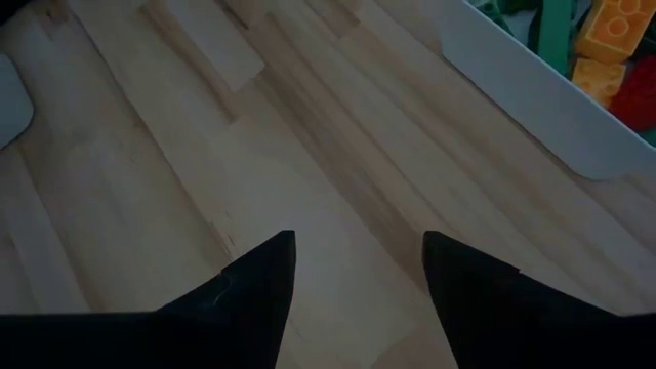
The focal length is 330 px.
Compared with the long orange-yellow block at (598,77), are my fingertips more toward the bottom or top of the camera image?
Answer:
The fingertips are nearer the bottom of the camera image than the long orange-yellow block at (598,77).
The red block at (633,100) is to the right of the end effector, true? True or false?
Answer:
true
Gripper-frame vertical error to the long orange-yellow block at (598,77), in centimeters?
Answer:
Go 4.6 cm up.
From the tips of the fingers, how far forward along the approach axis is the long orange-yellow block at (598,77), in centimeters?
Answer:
Roughly 15.3 cm ahead of the tips.
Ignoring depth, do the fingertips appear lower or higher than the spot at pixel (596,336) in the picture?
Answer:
In the picture, the fingertips appear higher than the spot at pixel (596,336).
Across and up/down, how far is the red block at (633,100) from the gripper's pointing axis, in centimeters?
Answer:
You'd move 19.0 cm right and 3.2 cm up.
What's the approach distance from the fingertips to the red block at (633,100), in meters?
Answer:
Estimated 0.131 m.
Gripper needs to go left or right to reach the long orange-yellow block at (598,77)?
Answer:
Right, no doubt.
